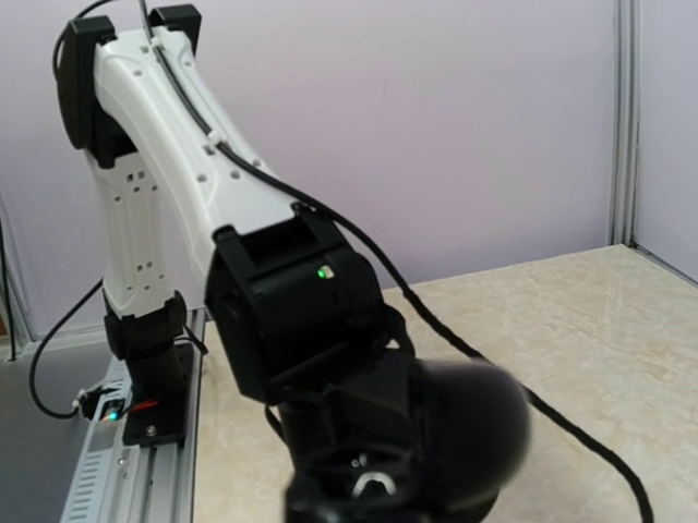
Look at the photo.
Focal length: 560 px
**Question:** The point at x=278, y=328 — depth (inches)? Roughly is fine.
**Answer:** 10 inches

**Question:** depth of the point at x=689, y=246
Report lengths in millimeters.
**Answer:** 789 millimeters

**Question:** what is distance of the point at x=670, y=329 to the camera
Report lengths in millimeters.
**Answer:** 643 millimeters

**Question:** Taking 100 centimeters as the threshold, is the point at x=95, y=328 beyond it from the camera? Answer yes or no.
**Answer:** no

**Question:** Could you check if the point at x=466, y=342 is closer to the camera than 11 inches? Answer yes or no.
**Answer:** no

